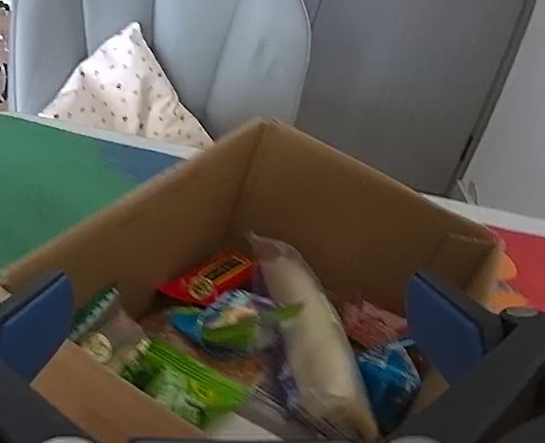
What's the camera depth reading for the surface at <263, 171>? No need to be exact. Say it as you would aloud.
thirty-four centimetres

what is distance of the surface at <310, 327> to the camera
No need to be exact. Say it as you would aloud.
twenty-eight centimetres

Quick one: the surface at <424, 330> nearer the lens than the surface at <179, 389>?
yes

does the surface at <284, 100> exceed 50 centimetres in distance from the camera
yes

